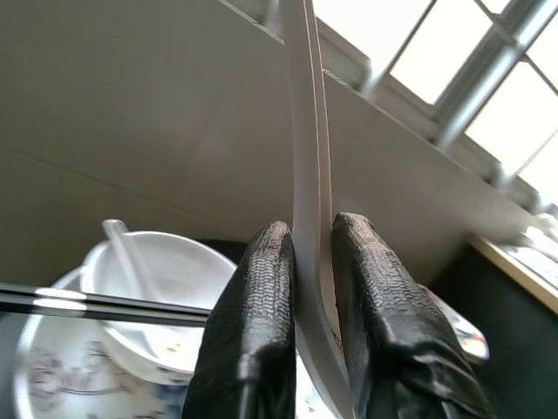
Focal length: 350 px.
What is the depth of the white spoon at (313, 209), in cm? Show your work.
True size ≈ 1.0 cm
Endpoints: (293, 211), (333, 208)
Size in pixels = √((333 - 293)² + (211 - 208)²) = 40 px
Distance = focal length × true size / size in pixels = 350 × 1.0 / 40 = 8.8 cm
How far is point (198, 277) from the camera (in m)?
0.306
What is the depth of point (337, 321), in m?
0.085
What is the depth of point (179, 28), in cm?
34.5
